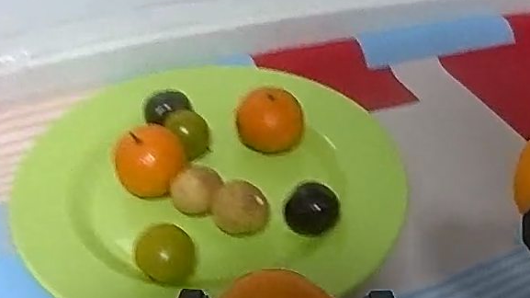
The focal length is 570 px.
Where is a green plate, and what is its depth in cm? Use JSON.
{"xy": [73, 225], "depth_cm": 28.0}
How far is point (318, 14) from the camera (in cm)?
41.6
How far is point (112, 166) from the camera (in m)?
0.32
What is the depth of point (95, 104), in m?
0.35
